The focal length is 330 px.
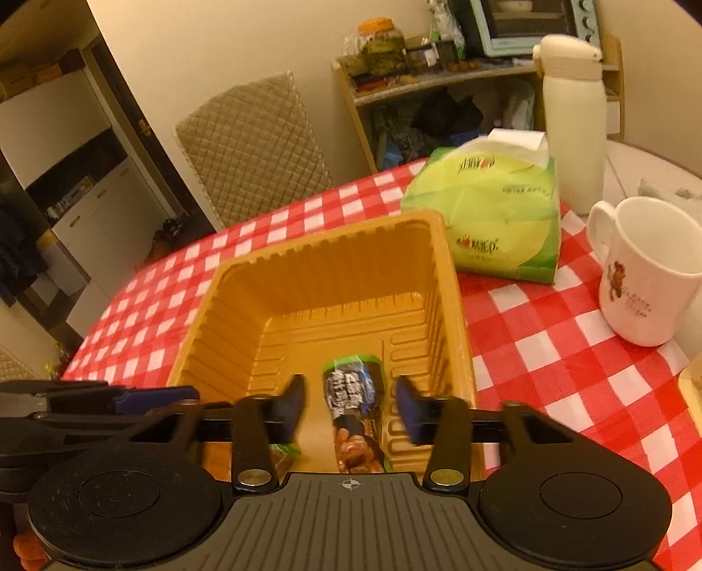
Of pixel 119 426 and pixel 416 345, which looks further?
pixel 416 345

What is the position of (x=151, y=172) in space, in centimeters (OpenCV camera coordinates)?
(-187.5, -123.5, 248.1)

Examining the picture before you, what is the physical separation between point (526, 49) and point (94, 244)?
2.686m

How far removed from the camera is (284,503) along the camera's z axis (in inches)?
1.97

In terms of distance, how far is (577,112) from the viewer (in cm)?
21.0

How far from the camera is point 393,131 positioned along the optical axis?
1.041m

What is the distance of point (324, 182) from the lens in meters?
1.031

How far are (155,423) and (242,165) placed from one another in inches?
41.78

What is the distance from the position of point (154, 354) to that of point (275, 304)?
19.0cm

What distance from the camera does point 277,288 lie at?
0.308 m

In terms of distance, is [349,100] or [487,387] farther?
[349,100]

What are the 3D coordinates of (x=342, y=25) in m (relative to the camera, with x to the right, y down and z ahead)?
(-0.029, -0.943, 0.813)

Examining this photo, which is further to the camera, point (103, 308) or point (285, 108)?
point (103, 308)

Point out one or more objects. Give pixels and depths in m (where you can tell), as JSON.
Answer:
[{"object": "white mug", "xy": [645, 272]}, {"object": "green tissue pack", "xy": [492, 220], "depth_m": 0.227}, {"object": "white thermos", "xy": [571, 119], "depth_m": 0.219}, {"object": "orange plastic tray", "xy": [316, 237], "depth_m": 0.279}]

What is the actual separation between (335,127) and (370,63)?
310mm

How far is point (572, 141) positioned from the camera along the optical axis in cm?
23.3

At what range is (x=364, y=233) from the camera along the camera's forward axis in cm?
26.5

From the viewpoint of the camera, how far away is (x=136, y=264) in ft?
7.436
